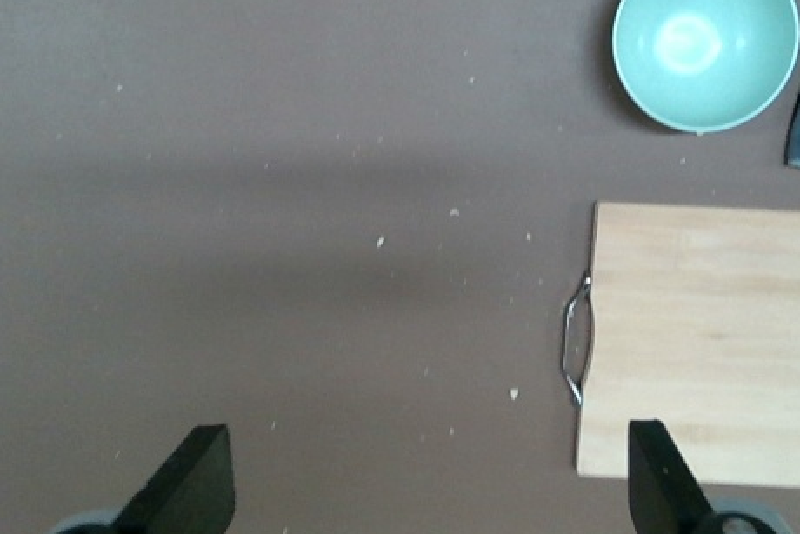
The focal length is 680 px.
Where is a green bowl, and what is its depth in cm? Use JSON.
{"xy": [706, 32], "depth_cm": 51.7}
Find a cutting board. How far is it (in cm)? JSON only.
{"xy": [726, 340], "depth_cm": 55.3}
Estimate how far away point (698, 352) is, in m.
0.56
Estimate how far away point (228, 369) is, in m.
0.58
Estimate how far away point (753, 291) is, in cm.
54.6
